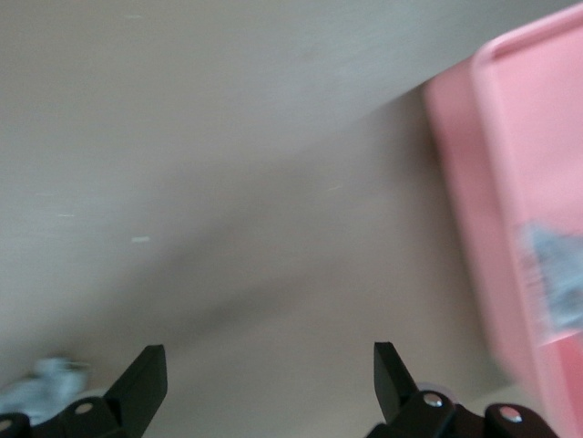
[request] Depth to the toy at (41, 388), please. Report lengths in inches. Digits only.
[reply] 13.7
[request] Move the end effector until it points at the toy at (41, 388) — how far in each direction, sideways and vertical (inches)? Digits only. Count right and down as positive.
[reply] -9.4, 5.0
